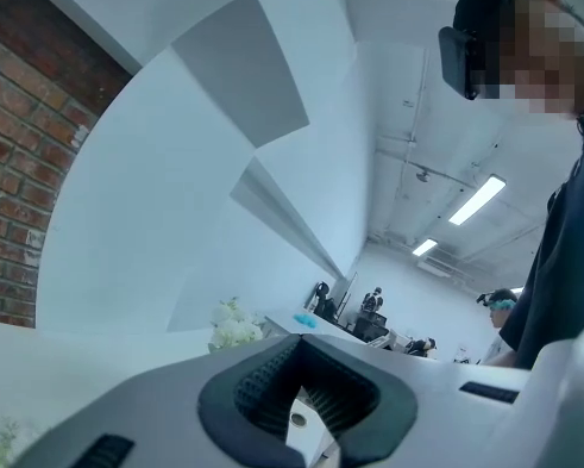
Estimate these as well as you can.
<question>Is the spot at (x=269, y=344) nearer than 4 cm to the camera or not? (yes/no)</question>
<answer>no</answer>
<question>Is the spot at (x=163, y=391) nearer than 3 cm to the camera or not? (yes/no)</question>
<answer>no</answer>
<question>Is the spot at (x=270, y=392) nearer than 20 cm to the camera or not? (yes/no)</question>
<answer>yes</answer>
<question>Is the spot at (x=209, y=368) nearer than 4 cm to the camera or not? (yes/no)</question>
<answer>no</answer>
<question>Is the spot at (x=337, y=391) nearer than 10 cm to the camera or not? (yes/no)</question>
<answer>yes</answer>
